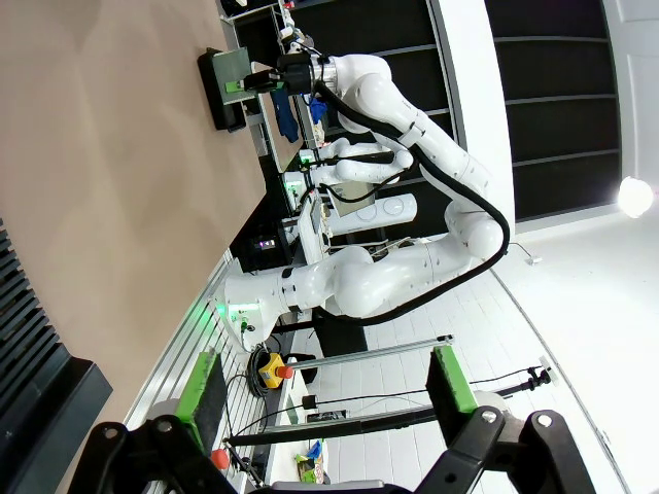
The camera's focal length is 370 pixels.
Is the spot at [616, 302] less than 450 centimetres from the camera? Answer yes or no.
Yes.
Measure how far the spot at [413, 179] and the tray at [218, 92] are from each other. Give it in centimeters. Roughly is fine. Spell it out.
Four hundred forty-five centimetres.
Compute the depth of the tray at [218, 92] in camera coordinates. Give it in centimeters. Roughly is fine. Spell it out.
Sixty-eight centimetres.
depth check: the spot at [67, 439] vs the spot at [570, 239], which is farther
The spot at [570, 239].
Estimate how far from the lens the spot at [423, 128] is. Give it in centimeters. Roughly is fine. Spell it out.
Seventy-one centimetres.
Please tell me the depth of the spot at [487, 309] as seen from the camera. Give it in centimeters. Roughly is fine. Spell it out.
Three hundred sixty-eight centimetres.
